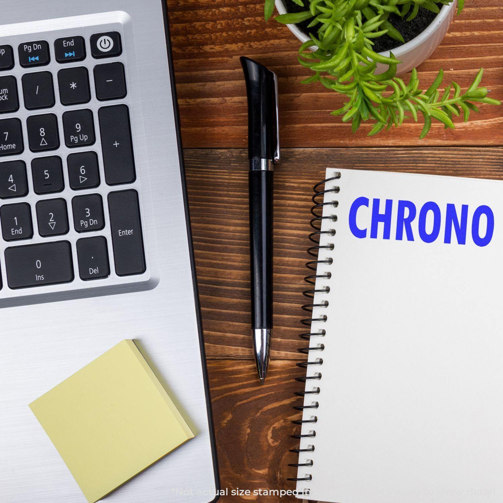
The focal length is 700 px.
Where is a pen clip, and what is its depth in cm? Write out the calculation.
Location: (277, 123)
Endpoints: (274, 73), (276, 163)
Apparent size = sqrt((276 - 274)**2 + (163 - 73)**2) = 90 px
True size ~ 4.1 cm
Depth = focal length * true size / apparent size = 700 * 4.1 / 90 = 31.9 cm
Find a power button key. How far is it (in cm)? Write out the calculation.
Location: (106, 45)
Endpoints: (91, 47), (121, 43)
Apparent size = sqrt((121 - 91)**2 + (47 - 43)**2) = 30 px
True size ~ 1.3 cm
Depth = focal length * true size / apparent size = 700 * 1.3 / 30 = 30.3 cm
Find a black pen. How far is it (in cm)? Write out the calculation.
Location: (260, 198)
Endpoints: (260, 65), (263, 382)
Apparent size = sqrt((263 - 260)**2 + (382 - 65)**2) = 317 px
True size ~ 14.4 cm
Depth = focal length * true size / apparent size = 700 * 14.4 / 317 = 31.8 cm
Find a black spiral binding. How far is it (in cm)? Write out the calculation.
Location: (312, 305)
Endpoints: (302, 494), (325, 180)
Apparent size = sqrt((325 - 302)**2 + (494 - 180)**2) = 315 px
True size ~ 14.5 cm
Depth = focal length * true size / apparent size = 700 * 14.5 / 315 = 32.2 cm
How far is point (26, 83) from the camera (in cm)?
29.5
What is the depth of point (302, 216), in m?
0.328
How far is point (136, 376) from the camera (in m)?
0.290
